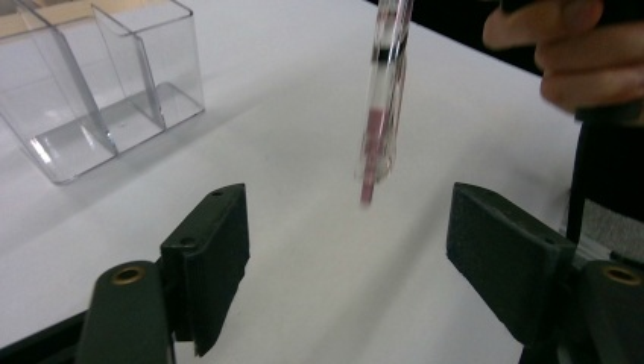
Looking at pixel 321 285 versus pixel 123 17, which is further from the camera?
pixel 123 17

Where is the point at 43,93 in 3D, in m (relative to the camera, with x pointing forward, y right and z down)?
(0.183, -0.156, -0.050)

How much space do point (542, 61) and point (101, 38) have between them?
248mm

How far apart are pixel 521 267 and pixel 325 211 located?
17.6cm

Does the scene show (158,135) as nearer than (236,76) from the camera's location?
Yes

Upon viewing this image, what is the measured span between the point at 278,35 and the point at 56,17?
23.3 centimetres

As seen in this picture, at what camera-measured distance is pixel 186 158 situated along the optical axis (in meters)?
0.257

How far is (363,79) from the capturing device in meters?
0.366

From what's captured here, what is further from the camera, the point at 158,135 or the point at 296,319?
the point at 158,135

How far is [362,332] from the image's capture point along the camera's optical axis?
0.192m

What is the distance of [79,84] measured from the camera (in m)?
0.195

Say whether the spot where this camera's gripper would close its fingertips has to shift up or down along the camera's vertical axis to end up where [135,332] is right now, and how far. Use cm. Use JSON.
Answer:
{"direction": "down", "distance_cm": 1.6}

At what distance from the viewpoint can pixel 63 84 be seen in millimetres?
188

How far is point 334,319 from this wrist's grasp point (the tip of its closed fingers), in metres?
0.110

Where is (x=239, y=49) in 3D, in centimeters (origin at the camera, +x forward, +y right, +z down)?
(36.8, -9.3, -15.0)

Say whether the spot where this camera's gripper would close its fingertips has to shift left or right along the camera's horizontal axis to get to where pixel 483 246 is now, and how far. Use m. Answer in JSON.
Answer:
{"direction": "right", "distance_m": 0.032}

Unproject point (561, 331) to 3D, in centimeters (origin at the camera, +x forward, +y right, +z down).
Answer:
(6.7, 4.9, 3.1)

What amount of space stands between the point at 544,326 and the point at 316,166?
213 mm

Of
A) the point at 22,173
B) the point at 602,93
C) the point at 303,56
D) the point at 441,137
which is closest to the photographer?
the point at 602,93

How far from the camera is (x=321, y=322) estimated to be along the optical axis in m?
0.193

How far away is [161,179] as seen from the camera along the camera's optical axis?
24.1 cm

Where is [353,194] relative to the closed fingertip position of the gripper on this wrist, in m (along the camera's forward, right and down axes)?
(0.145, 0.015, 0.002)

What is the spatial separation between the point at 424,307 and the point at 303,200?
11.0 cm

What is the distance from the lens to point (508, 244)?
7.7 centimetres

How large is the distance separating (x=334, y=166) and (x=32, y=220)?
0.684 ft

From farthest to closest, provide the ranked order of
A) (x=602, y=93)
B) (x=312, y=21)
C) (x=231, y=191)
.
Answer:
1. (x=312, y=21)
2. (x=602, y=93)
3. (x=231, y=191)

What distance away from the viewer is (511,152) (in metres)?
0.322
